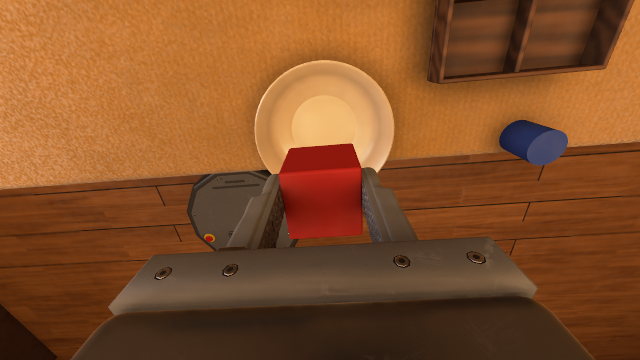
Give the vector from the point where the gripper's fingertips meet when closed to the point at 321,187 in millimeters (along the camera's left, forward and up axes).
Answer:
(1, -21, -2)

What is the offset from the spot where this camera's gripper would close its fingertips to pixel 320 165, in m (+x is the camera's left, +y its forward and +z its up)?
(0.001, -0.018, 0.011)

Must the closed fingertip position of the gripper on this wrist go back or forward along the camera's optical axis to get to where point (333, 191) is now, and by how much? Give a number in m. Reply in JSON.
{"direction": "back", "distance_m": 0.020}

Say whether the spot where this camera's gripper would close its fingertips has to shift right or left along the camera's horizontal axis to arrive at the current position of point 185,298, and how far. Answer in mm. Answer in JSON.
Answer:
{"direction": "left", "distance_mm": 37}

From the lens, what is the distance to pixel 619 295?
1610 mm

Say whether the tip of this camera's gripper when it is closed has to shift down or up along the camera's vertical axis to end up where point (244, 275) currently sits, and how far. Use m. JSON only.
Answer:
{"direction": "down", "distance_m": 0.025}

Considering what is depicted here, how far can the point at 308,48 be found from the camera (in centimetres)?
30.5

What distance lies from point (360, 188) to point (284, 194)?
47 mm

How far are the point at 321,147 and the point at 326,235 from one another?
6.4cm

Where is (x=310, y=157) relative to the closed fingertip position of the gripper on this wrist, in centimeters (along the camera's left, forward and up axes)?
(0.8, -0.4, 1.8)

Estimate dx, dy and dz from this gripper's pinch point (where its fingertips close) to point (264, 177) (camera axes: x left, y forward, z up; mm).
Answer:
(223, 780, 12)

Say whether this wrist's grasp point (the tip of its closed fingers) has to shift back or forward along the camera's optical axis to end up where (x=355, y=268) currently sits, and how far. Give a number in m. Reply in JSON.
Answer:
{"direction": "back", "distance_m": 0.097}

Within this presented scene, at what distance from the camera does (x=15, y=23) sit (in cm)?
29.6

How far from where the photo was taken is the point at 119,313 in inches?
2.51

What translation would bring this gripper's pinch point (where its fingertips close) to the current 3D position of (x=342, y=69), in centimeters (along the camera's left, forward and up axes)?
(-2.5, 11.3, 13.2)

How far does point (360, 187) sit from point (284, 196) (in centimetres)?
4.7

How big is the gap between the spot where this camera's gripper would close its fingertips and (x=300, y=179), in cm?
2.7

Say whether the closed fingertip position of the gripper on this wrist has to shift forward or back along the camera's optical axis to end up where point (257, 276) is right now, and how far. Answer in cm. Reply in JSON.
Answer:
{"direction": "back", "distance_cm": 9.6}

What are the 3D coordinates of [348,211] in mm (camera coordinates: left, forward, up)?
(-18, 150, -20)

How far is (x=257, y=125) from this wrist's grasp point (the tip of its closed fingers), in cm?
17.4
